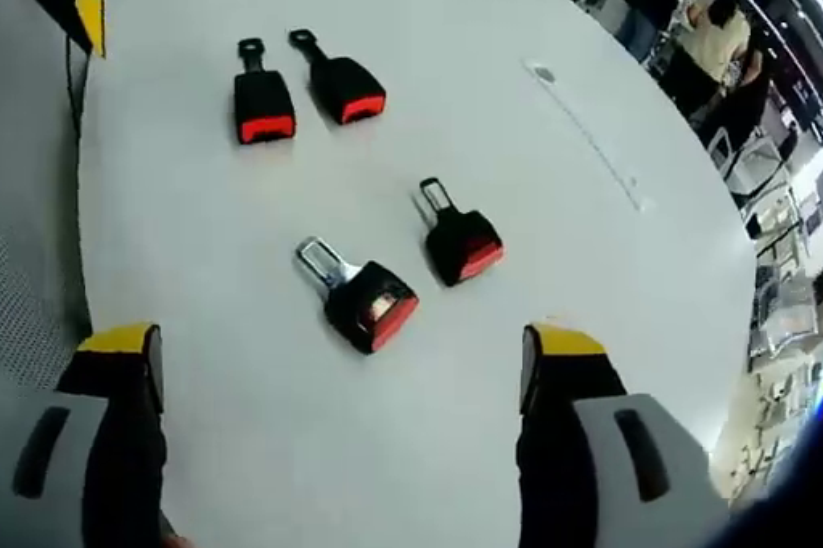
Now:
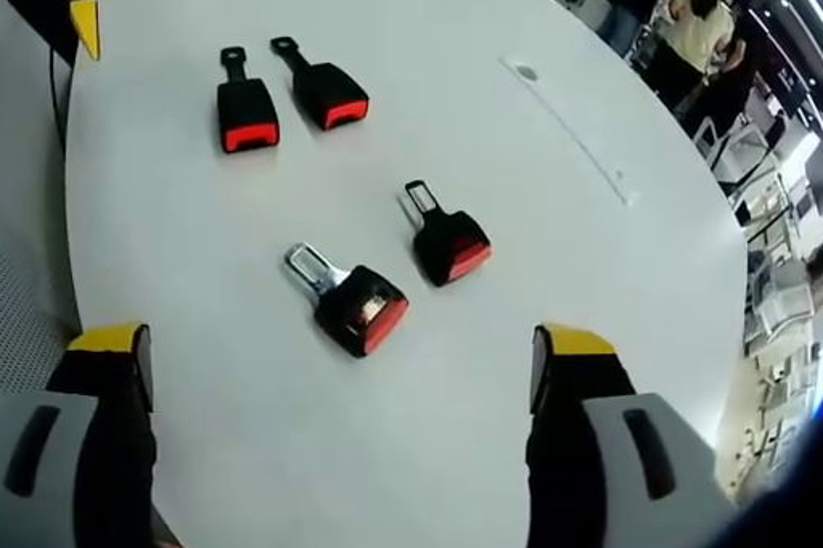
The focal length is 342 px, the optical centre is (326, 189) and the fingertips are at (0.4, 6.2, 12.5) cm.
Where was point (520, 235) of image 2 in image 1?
[533, 236]
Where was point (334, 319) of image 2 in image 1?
[343, 315]
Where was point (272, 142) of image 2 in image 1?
[288, 134]
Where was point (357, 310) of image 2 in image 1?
[367, 306]
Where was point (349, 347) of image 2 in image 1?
[358, 344]
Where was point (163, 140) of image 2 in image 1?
[179, 132]
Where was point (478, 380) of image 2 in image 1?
[486, 377]
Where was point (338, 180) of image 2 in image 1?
[353, 175]
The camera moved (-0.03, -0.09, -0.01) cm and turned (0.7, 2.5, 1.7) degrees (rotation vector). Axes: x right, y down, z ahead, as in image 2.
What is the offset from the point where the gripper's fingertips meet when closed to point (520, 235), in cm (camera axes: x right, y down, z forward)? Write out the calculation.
Match in image 1: (533, 236)
Lens distortion: too large to triangulate
Depth: about 30.0 cm
Right of the camera: about 19.3 cm
Down from the camera: about 4.6 cm
From the fingertips = (right, down, depth) - fingertips = (19.3, 4.6, 30.0) - (0.4, 6.2, 12.5) = (18.9, -1.6, 17.5) cm
If I closed now, would that point be between the fingertips? no
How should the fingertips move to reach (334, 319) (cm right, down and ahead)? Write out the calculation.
Match in image 1: (343, 315)
Lens distortion: small
With the camera's turn undone = (343, 315) rotated by (-0.7, -2.5, -1.7) degrees = (332, 319)
Parallax in x = 332 - 334 = -2 px, too small to triangulate
Depth: about 21.4 cm
Right of the camera: about 0.5 cm
Down from the camera: about 8.6 cm
From the fingertips = (right, down, depth) - fingertips = (0.5, 8.6, 21.4) - (0.4, 6.2, 12.5) = (0.1, 2.4, 8.9) cm
If I closed now, would that point be between the fingertips? no
